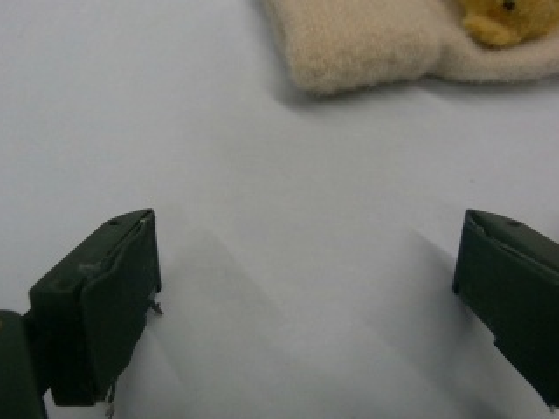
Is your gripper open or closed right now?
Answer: The gripper is open, with a wide gap between its fingers.
Is the spot @ 360,44 further back in the scene than the spot at 4,393? Return JSON.
Answer: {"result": true}
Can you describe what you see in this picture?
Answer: Two dark gripper fingers are over a plain white surface, with a fuzzy beige fabric item and part of a golden-brown plush-looking thing at the top right.
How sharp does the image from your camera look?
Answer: Somewhat soft and grainy
how far away is the spot at 91,192 from the camera in this shot
I need it in centimetres. Return JSON.
Answer: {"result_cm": 11.6}
How far does the camera sit from the spot at 376,329 in centimetres? Return JSON.
Answer: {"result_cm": 9.8}
